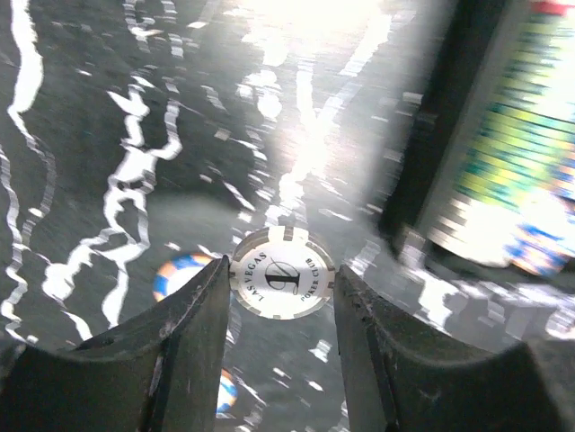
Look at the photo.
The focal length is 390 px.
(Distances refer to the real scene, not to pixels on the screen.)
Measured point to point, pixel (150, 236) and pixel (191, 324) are 11.3 centimeters apart.
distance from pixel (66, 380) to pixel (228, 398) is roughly 24.2 centimeters
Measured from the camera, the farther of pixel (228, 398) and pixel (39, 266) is pixel (228, 398).
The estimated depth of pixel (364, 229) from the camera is 21.5 centimeters.
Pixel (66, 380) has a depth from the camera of 3.9 centimeters.
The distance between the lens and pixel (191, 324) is 8.4 centimeters.
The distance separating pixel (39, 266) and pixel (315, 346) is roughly 16.5 centimeters.
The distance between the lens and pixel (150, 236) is 18.7 centimeters.
